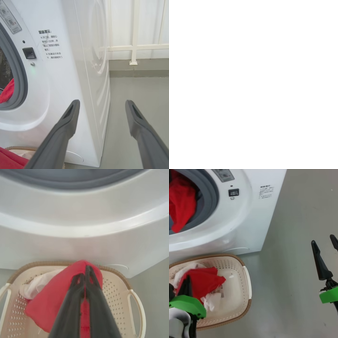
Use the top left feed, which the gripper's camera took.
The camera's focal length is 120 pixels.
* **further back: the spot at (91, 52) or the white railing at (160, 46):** white railing at (160, 46)
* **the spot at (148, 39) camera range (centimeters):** 106.7
